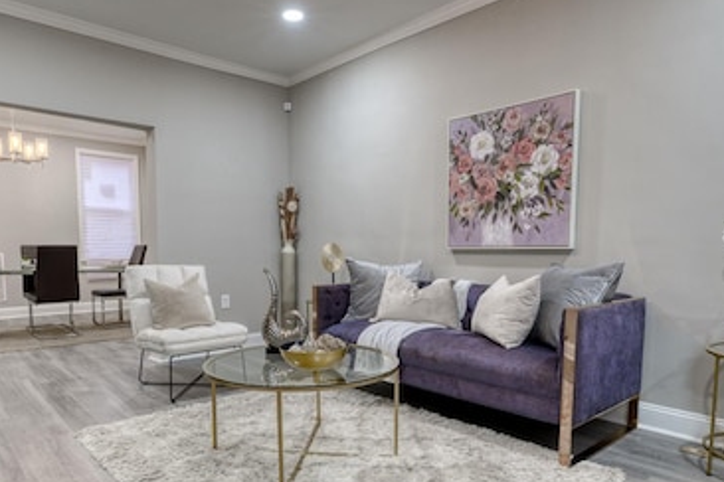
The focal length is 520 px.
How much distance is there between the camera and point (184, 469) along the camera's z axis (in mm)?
2146

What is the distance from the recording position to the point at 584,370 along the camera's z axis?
228cm

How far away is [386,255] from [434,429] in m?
1.84

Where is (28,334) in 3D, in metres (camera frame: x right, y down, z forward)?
(-3.58, 1.03, 5.43)

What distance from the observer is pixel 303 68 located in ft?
16.3

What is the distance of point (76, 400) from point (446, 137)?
303 cm

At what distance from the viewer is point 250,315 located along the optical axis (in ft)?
16.3

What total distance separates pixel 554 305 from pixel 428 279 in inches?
50.4

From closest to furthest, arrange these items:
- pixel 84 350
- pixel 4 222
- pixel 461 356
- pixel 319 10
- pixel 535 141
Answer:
1. pixel 461 356
2. pixel 535 141
3. pixel 319 10
4. pixel 84 350
5. pixel 4 222

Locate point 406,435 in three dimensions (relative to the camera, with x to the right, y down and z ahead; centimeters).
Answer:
(23, 100, 253)

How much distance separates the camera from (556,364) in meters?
2.35

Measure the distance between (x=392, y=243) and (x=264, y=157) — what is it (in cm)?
172

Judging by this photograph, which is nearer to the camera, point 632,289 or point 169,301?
point 632,289

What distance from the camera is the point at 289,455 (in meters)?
2.29

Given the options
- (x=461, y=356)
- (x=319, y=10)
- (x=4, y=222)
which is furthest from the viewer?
(x=4, y=222)

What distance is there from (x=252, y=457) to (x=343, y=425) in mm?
571

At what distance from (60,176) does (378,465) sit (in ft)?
21.5

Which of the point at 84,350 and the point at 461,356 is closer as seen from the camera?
the point at 461,356

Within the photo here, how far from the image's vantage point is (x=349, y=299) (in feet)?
12.4

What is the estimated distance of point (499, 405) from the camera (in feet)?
8.25

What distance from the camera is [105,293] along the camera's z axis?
19.3ft

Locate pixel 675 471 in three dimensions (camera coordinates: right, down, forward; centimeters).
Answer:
(139, 103, 219)
